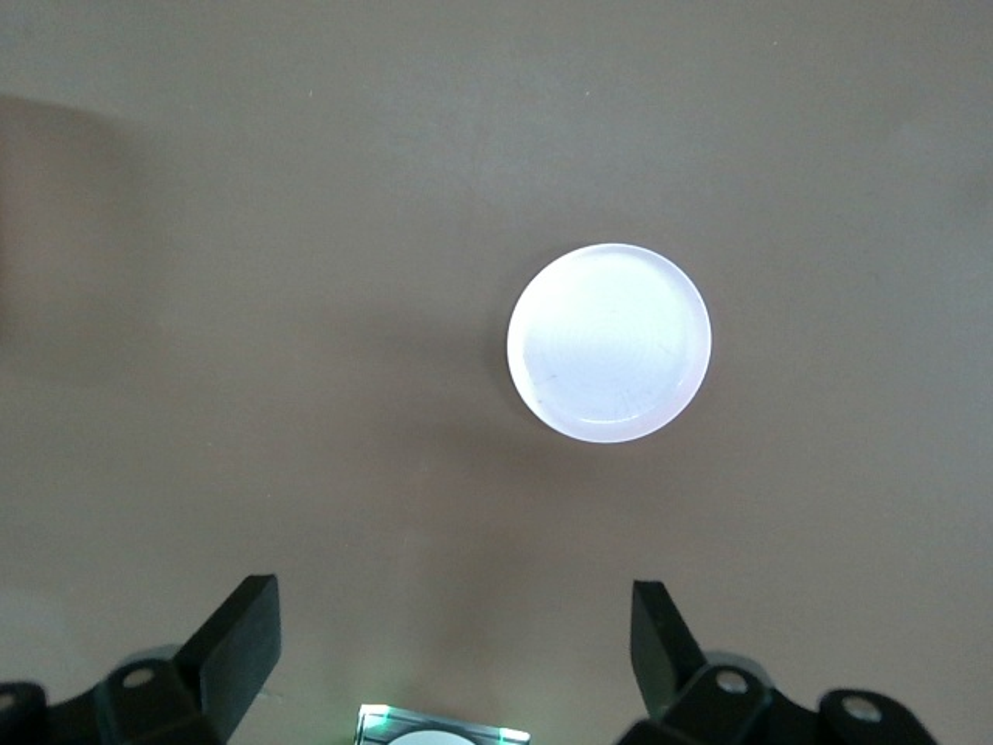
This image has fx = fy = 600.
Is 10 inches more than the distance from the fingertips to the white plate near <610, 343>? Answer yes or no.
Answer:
No.
